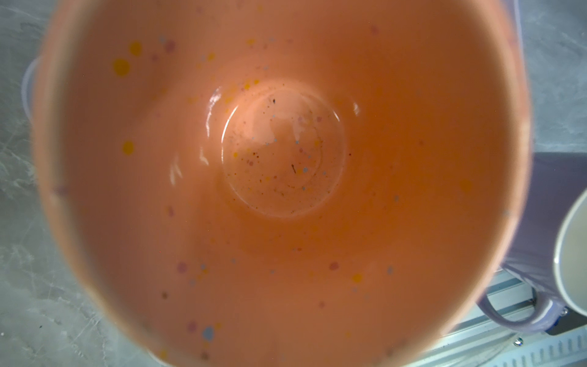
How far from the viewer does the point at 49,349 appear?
201mm

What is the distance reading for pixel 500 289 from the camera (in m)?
0.219

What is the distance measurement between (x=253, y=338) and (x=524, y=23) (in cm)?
29.5

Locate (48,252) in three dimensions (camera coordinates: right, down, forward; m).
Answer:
(-0.216, 0.061, 0.185)

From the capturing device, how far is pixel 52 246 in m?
0.185

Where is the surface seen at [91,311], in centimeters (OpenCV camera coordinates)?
(-18.7, 11.7, 19.6)

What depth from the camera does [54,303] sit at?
193 mm

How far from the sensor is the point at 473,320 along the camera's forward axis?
0.727ft

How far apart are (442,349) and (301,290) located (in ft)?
0.880

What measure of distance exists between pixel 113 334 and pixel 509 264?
0.402 meters

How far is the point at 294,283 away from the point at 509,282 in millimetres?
286

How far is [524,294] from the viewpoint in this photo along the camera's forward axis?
0.724ft

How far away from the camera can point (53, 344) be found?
0.200 metres

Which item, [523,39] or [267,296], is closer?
[267,296]

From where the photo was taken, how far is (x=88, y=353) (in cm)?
20.3

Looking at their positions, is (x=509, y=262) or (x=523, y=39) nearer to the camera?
(x=523, y=39)

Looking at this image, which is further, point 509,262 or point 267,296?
point 509,262

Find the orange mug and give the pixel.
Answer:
(283, 177)
